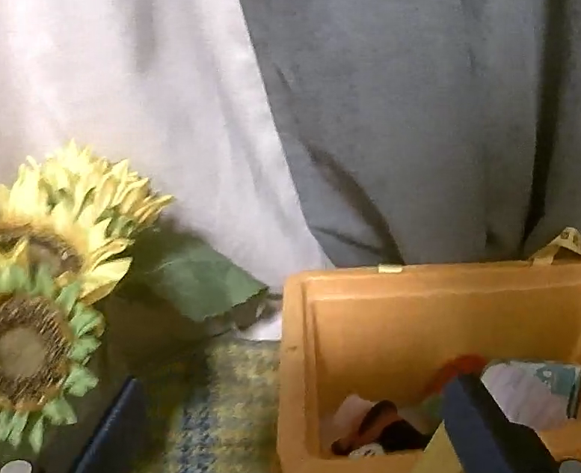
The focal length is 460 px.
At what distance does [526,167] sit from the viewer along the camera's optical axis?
323mm

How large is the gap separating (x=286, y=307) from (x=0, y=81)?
27.0cm

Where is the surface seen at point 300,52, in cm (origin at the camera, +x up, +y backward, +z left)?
(13.1, -31.0, -0.7)

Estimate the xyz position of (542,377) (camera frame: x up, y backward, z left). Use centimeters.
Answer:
(-11.3, -32.3, -20.5)

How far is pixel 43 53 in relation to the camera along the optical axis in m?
0.282

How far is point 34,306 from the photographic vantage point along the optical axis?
162mm

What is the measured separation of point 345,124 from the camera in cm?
31.8

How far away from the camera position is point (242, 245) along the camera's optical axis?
1.202ft

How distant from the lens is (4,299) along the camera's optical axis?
6.18 inches

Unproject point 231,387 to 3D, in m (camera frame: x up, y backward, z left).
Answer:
(-0.132, -0.387, 0.052)

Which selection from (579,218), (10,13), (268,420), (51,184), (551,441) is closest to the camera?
(551,441)

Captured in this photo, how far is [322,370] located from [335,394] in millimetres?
27

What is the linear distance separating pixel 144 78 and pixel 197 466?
0.293 meters

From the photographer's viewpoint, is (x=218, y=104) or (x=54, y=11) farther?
(x=218, y=104)

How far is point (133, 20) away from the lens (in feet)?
0.897

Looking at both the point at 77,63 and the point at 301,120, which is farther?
the point at 301,120

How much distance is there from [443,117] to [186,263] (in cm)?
19.9

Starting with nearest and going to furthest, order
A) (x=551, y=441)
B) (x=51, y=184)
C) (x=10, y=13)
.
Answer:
1. (x=551, y=441)
2. (x=51, y=184)
3. (x=10, y=13)

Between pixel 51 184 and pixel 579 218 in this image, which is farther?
pixel 579 218

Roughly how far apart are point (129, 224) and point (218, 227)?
0.356ft

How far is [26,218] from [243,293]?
0.534ft

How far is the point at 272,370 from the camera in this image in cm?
40.3

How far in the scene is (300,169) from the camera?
0.403m
